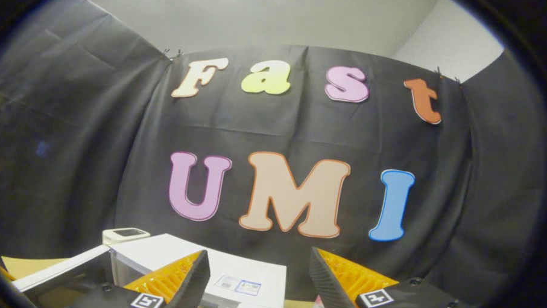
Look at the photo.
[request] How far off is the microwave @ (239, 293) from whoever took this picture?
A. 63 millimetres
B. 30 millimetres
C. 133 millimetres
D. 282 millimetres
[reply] D. 282 millimetres
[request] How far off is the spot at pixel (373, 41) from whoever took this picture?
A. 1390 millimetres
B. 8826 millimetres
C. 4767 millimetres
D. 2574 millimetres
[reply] A. 1390 millimetres
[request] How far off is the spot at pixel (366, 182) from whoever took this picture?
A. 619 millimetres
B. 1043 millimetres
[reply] A. 619 millimetres
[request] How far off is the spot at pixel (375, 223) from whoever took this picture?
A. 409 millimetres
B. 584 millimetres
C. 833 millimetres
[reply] B. 584 millimetres
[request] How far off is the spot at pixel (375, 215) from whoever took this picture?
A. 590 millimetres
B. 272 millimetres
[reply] A. 590 millimetres
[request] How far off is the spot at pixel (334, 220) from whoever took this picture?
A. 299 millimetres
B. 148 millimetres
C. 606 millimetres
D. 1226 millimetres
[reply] C. 606 millimetres
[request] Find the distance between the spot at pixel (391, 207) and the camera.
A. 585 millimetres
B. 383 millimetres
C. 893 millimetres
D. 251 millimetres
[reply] A. 585 millimetres
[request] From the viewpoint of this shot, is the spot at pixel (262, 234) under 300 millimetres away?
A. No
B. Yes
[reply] A. No
